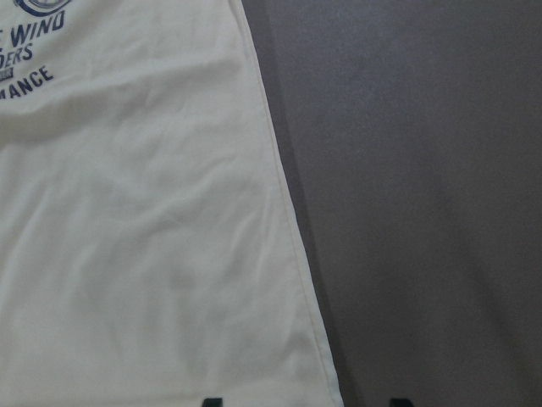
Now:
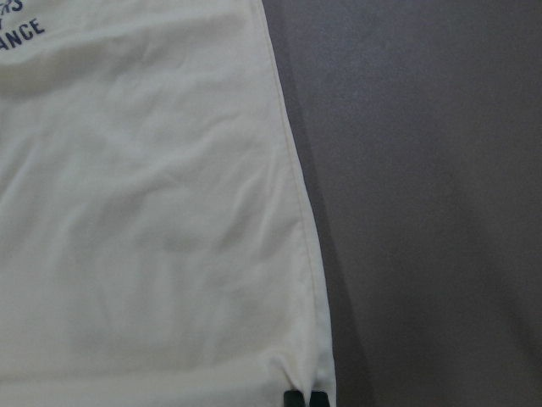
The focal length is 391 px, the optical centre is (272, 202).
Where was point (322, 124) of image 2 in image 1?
[312, 165]
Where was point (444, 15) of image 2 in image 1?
[426, 58]
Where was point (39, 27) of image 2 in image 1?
[48, 74]
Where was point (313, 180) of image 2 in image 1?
[305, 218]
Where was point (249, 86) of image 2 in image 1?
[244, 129]
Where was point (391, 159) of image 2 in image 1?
[377, 198]
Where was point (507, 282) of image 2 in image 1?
[484, 314]
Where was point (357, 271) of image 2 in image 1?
[346, 305]
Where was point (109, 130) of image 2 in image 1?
[116, 173]
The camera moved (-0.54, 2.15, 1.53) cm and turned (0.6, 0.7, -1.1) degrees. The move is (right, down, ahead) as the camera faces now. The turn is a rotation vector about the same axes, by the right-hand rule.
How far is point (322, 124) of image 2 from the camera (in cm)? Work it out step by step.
Same point in image 1: (312, 165)
Lens distortion: small
Without the rotation = (312, 165) rotated by (-0.6, -0.7, 1.1) degrees = (308, 170)
Disparity in y = 170 - 124 = 46 px
Pixels from centre = 170 - 202 = -32 px
Depth = (focal length * move down - pixels from centre * move ahead) / disparity = (391 * 2.15 - (-32) * 1.53) / 46 = (840.65 - (-48.96)) / 46 = 889.61 / 46 = 19.3 cm
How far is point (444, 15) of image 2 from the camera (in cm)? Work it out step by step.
Same point in image 1: (426, 58)
Lens distortion: small
Without the rotation = (426, 58) rotated by (-0.6, -0.7, 1.1) degrees = (423, 66)
Disparity in y = 66 - 15 = 51 px
Pixels from centre = 66 - 202 = -136 px
Depth = (focal length * move down - pixels from centre * move ahead) / disparity = (391 * 2.15 - (-136) * 1.53) / 51 = (840.65 - (-208.08)) / 51 = 1048.73 / 51 = 20.6 cm
